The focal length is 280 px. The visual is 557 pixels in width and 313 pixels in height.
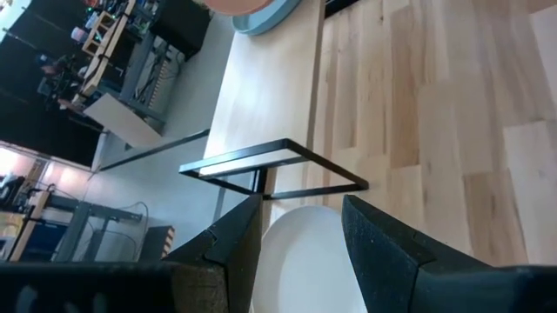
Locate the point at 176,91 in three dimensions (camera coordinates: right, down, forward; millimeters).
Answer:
(-1378, -892, 3725)

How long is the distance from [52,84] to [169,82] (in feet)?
4.42

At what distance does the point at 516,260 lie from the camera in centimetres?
26.5

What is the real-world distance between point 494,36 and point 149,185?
11.034ft

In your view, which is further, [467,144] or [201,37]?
[201,37]

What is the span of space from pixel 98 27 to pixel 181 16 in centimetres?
95.5

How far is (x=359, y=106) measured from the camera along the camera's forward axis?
462 millimetres

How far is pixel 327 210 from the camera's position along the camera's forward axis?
1.303 ft

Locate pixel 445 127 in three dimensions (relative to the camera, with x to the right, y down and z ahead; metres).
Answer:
(0.209, -0.040, 0.355)

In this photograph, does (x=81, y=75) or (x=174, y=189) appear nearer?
(x=174, y=189)

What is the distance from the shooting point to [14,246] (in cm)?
233.5

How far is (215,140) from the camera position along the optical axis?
0.43 meters

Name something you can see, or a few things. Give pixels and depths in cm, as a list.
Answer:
- cream plate [310,260]: 41.1 cm

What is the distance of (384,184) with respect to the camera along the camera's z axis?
0.38 meters

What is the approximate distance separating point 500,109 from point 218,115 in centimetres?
37.7

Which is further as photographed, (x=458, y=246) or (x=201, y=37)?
(x=201, y=37)

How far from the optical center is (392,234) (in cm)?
7.3

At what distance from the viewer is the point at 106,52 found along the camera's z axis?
121.19 inches
